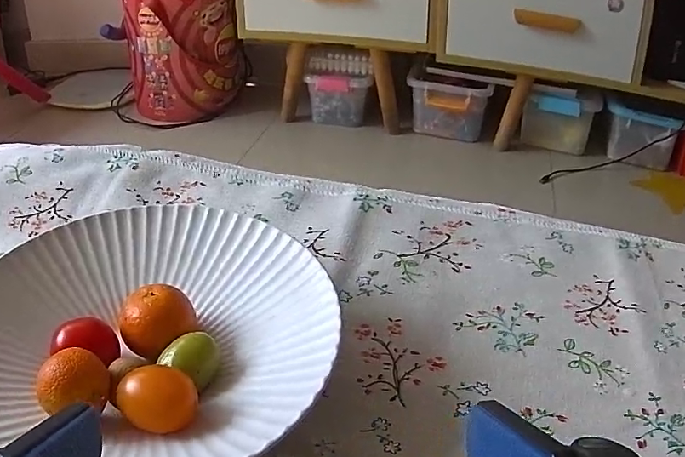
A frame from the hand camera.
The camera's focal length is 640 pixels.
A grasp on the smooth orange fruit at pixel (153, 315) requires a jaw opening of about 3.9 centimetres.
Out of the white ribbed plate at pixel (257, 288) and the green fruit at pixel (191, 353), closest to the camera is the green fruit.
